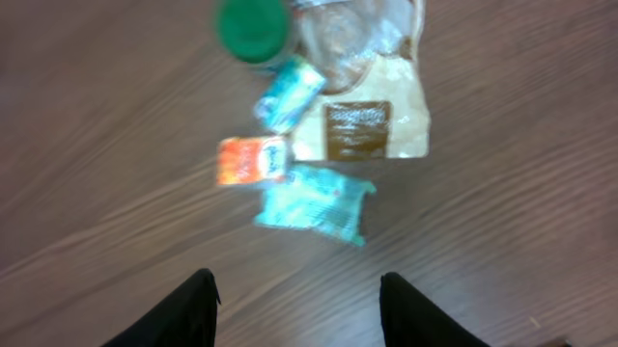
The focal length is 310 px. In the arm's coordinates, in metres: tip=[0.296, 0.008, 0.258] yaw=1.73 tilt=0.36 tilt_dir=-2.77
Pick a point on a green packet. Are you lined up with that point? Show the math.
Green packet: at (314, 202)
Going straight down, the gripper lands at: (326, 186)
Offset right in the picture ≈ -0.013 m
Offset up in the picture ≈ -0.018 m
Picture right, in the arm's axes = (cos(yaw), sin(yaw)) = (cos(1.73), sin(1.73)) = (-0.159, 0.987)
Picture up, in the arm's axes = (-sin(yaw), cos(yaw)) = (-0.987, -0.159)
Move = offset right × picture right + offset up × picture up = -0.013 × (-0.159, 0.987) + (-0.018) × (-0.987, -0.159) = (0.020, -0.010) m
Goal = tip + move = (0.296, 0.008) + (0.020, -0.010) = (0.316, -0.002) m
Length of the move = √(0.020² + (-0.010)²) = 0.022 m
Lined up (within 0.02 m)? 0.022 ≥ 0.02, so no
